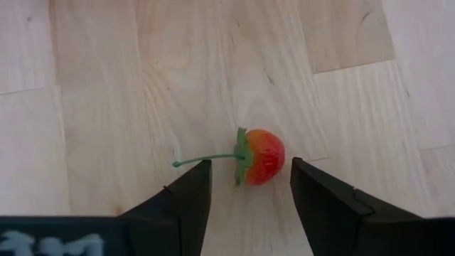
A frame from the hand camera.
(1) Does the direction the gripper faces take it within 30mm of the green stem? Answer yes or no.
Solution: Yes
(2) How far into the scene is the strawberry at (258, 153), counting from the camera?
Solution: Somewhere near 111mm.
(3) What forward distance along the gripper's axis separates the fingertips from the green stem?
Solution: I'd say 11mm.
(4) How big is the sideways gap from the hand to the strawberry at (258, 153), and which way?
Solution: About 4mm right, I think.
